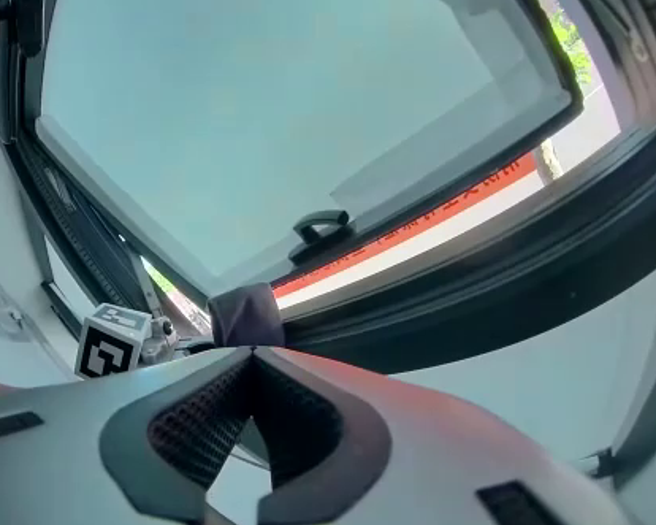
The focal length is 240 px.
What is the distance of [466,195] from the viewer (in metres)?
0.28

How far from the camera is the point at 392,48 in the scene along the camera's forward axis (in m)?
0.21

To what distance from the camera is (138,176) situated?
1.253 feet

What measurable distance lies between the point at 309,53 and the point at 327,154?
0.437ft

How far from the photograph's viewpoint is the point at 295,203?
0.38m

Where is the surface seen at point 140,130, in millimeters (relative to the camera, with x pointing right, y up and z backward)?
(-341, 249, -316)

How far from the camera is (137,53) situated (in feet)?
0.72

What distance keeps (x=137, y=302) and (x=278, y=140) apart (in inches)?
19.19

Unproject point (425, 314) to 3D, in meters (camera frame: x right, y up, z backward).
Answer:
(0.076, -0.041, -0.190)

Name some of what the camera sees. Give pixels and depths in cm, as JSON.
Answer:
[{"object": "cloth", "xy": [247, 316], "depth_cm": 24.7}]

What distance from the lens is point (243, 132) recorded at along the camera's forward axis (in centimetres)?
30.7

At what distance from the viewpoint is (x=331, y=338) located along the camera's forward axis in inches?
9.25

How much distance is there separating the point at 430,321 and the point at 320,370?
0.13 m

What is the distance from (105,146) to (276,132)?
41.6 cm

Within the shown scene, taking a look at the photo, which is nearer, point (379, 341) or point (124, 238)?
point (379, 341)

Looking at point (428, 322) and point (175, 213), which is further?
point (175, 213)

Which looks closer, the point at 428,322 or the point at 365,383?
the point at 365,383

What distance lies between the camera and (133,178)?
386mm
